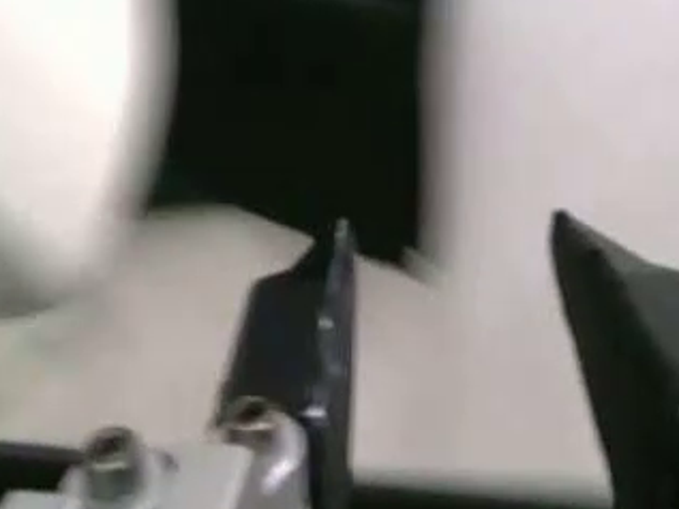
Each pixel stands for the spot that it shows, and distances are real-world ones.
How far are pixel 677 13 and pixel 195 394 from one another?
14.65 inches

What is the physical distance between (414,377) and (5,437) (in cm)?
31.7

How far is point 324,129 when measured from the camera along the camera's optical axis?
396 millimetres

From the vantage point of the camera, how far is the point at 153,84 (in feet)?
1.416

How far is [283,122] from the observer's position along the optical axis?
406mm

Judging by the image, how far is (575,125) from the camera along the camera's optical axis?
418mm

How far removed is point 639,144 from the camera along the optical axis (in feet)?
1.368

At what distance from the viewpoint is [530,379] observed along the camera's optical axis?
478mm

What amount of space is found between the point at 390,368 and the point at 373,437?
47mm

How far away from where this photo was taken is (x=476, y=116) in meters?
0.424

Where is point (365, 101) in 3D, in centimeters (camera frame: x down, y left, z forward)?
(-6.2, -1.4, 37.9)

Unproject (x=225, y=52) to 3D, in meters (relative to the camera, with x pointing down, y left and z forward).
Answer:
(-0.087, 0.065, 0.406)

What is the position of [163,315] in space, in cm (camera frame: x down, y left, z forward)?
(3.2, 12.3, 49.5)

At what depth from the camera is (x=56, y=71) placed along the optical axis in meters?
0.438

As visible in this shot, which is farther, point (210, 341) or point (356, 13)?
point (210, 341)

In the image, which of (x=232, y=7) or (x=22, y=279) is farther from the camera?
(x=22, y=279)

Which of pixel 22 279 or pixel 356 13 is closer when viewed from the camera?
pixel 356 13

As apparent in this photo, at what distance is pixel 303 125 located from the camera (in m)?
0.401

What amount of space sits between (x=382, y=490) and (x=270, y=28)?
0.888 ft

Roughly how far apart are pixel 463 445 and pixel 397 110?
21.5 centimetres

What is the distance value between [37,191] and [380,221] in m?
0.237
